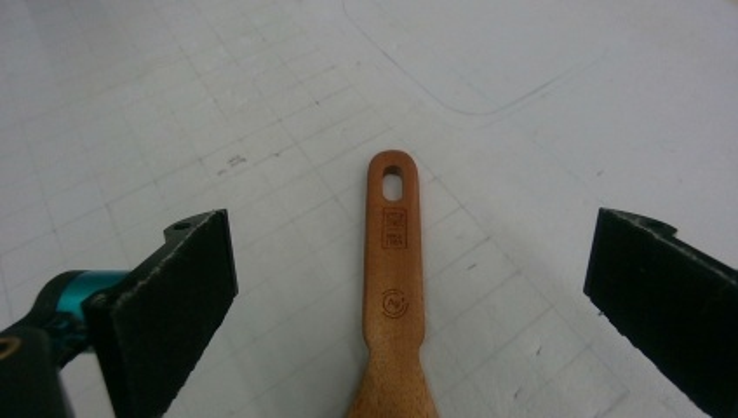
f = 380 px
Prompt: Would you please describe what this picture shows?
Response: A brown wooden utensil with a rounded handle and stamped markings lies on a white surface with faint grid lines, between the two dark jaws of a gripper.

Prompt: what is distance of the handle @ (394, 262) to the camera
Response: ~0.159 m.

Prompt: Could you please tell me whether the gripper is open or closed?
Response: It is open.

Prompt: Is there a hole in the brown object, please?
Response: Yes, there is an elongated hole near its rounded end.

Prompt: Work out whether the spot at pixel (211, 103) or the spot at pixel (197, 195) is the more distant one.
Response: The spot at pixel (211, 103).

